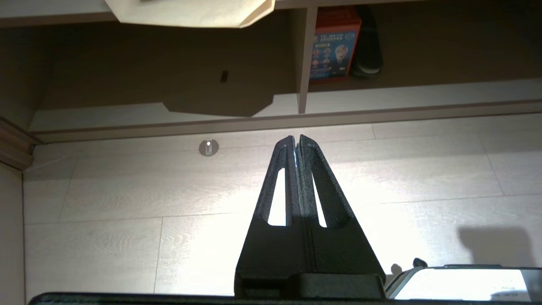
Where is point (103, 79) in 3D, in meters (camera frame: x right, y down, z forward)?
(-0.520, -0.232, 0.854)

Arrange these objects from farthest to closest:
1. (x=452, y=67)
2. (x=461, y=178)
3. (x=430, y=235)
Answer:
(x=452, y=67) → (x=461, y=178) → (x=430, y=235)

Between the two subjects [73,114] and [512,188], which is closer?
[512,188]

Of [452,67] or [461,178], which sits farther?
[452,67]

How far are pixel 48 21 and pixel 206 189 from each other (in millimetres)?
488

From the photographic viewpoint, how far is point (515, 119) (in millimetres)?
822

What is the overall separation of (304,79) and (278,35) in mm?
331

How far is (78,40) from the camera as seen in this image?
36.50 inches

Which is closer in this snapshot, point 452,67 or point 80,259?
point 80,259

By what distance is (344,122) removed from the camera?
2.726ft

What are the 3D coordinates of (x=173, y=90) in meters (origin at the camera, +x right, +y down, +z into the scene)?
(-0.293, -0.194, 0.828)

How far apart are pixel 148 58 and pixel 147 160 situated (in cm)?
33.2

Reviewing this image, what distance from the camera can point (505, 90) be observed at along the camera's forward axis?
0.78 metres

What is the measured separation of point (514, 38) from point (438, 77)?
0.30 metres

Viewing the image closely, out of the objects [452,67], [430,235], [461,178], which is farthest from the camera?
[452,67]

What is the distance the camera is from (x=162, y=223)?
0.74m

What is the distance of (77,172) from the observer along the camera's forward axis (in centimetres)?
81.4

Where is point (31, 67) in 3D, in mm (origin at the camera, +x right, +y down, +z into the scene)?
(-709, -255, 813)

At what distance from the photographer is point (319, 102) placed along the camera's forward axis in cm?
79.2

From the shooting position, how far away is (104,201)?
77.4cm

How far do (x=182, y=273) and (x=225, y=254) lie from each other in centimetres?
11.4

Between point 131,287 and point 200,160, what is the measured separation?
1.200ft

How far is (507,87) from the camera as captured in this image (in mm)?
782
